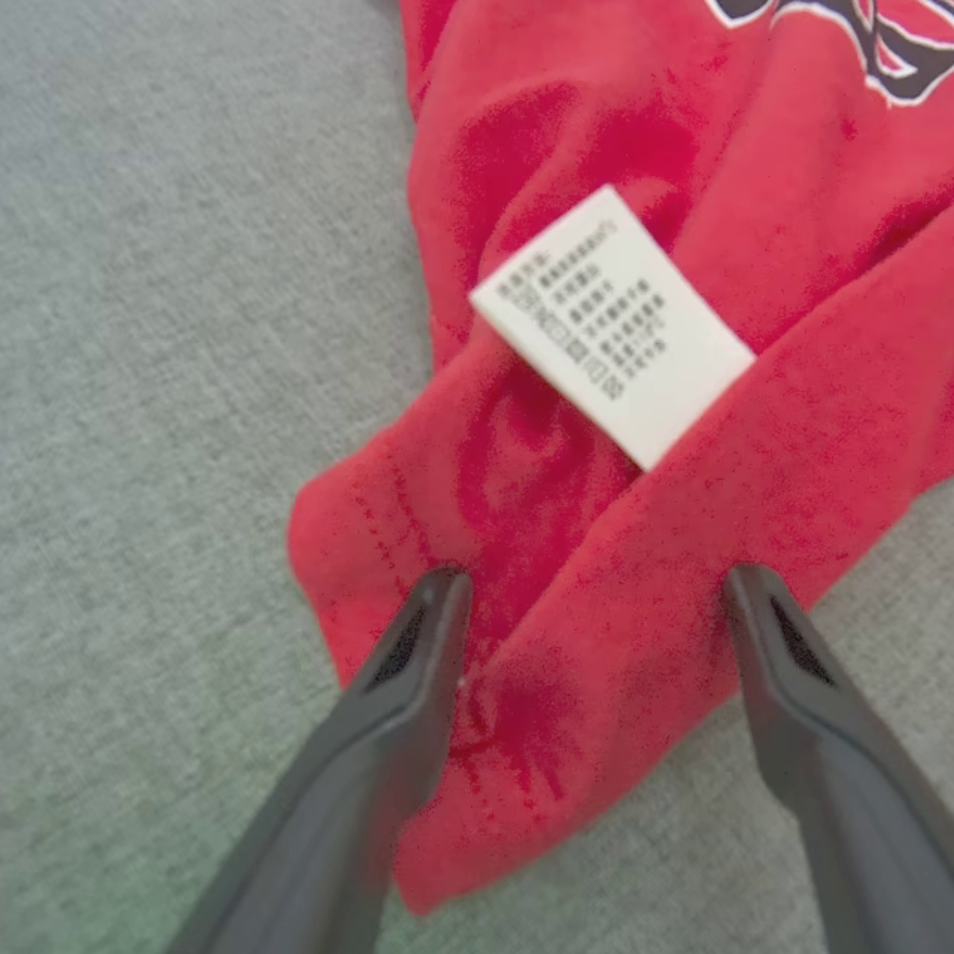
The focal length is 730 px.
From the camera's view, relative to the red garment near (921, 164), the white care label is on the left.
toward the red garment near (921, 164), the camera-relative depth direction for the white care label: farther
